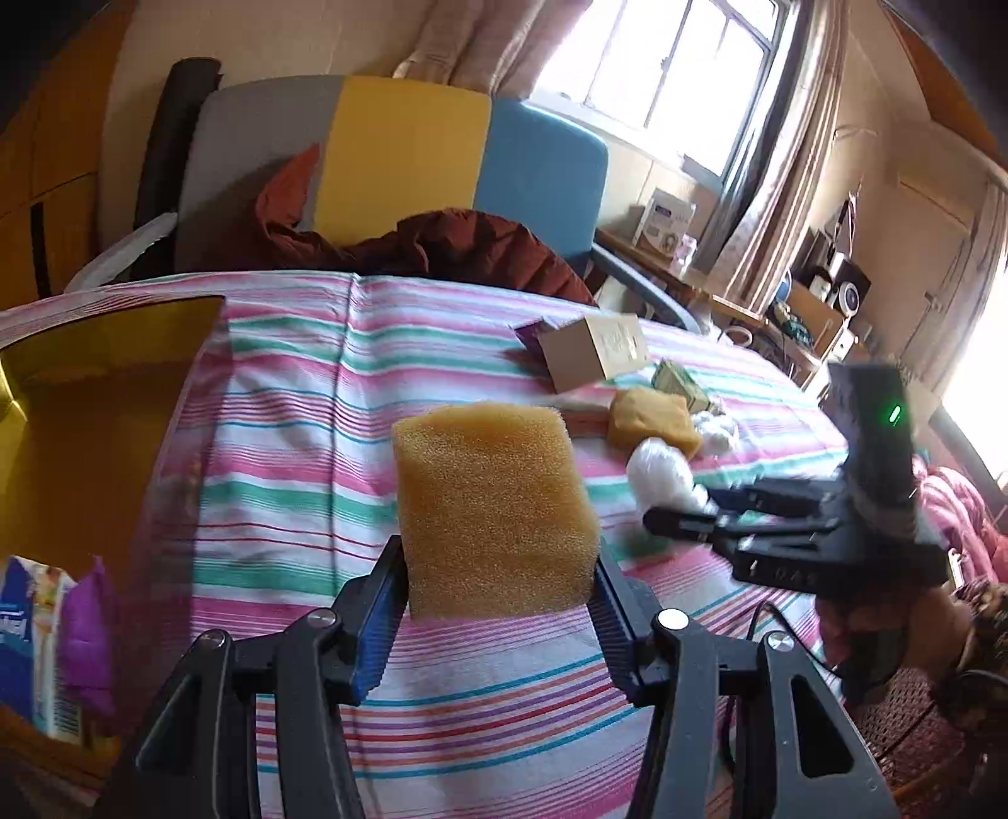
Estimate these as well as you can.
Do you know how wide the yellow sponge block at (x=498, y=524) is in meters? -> About 0.053 metres.
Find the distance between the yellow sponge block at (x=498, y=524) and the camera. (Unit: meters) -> The depth is 0.100 metres.
